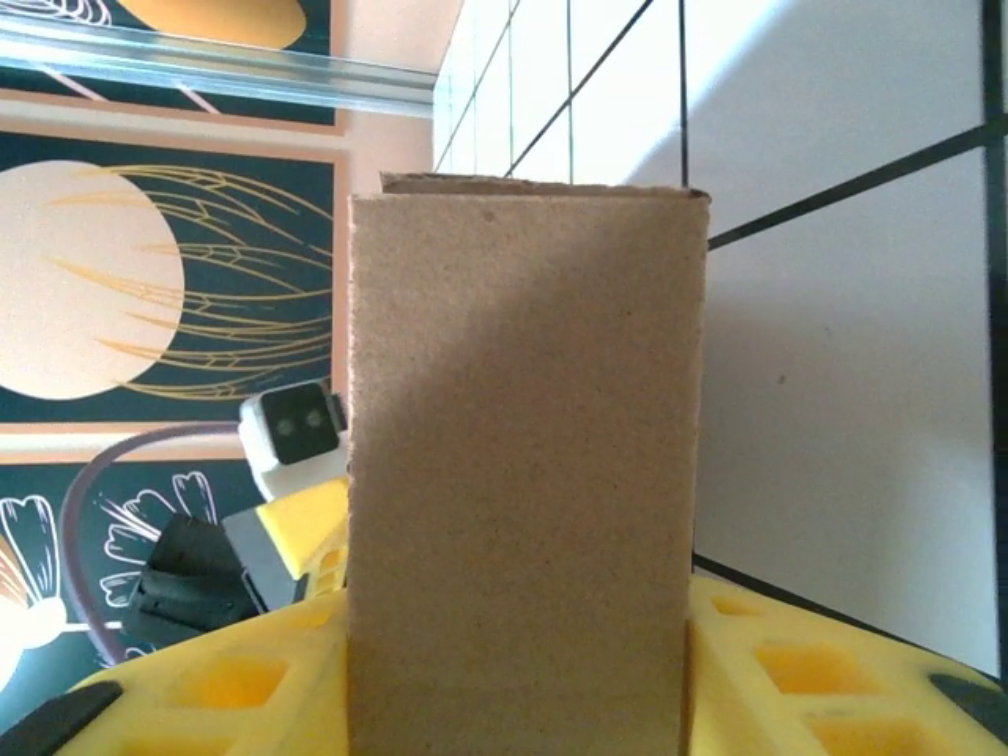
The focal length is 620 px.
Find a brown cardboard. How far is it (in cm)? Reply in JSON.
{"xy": [526, 314], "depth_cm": 7.1}
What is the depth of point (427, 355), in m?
0.072
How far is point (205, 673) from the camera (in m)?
0.069
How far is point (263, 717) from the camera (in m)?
0.058
